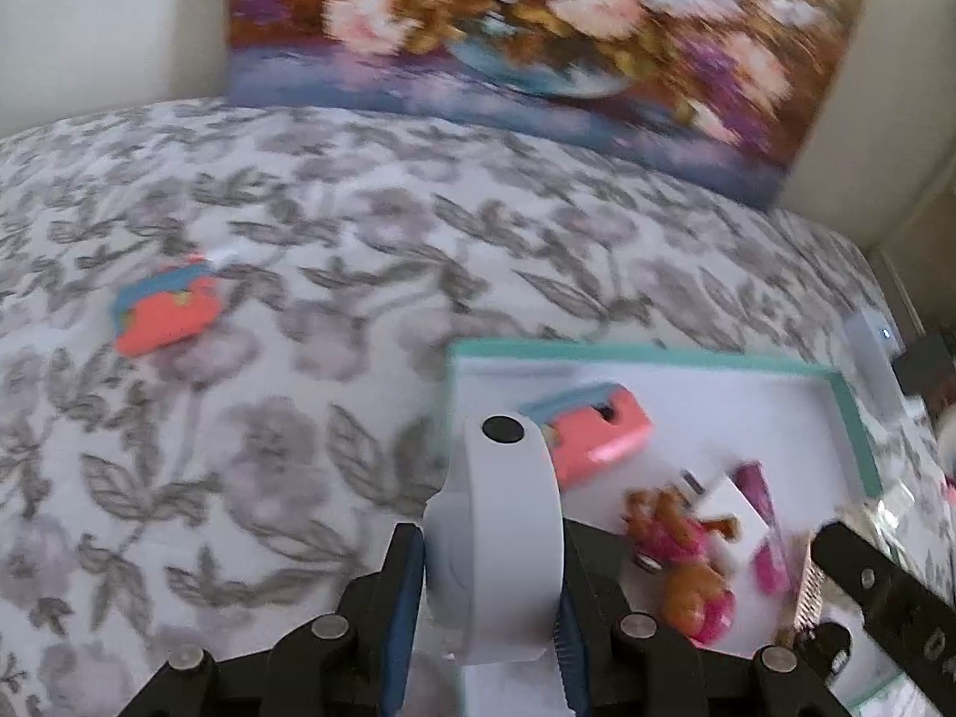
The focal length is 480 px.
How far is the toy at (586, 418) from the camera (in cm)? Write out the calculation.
Actual span ~ 4.3 cm
Opposite edges: (572, 390), (610, 465)
Span in pixels = sqrt((610 - 572)**2 + (465 - 390)**2) = 84 px
Depth = focal length * actual span / span in pixels = 480 * 4.3 / 84 = 24.6 cm
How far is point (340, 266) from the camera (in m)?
0.284
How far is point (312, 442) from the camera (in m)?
0.230
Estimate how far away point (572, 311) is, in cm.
29.2
